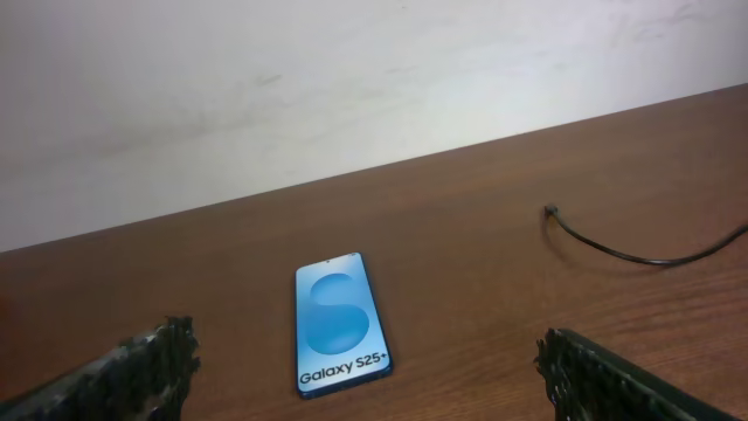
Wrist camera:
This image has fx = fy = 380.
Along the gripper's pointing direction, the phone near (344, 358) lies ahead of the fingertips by 14.7 centimeters.
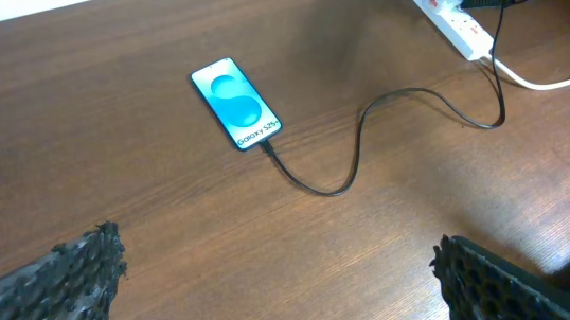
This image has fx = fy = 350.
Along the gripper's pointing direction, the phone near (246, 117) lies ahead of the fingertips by 40.2 centimeters.
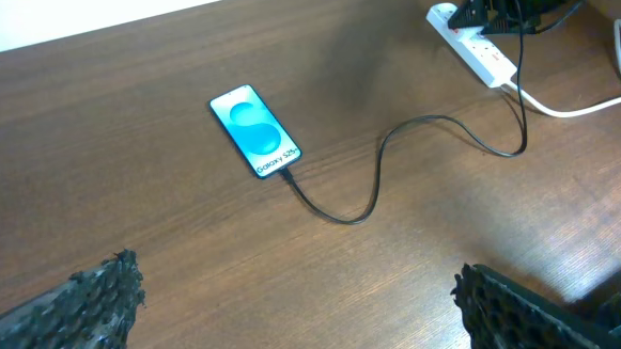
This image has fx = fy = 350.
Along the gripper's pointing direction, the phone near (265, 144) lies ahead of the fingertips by 40.2 centimeters.
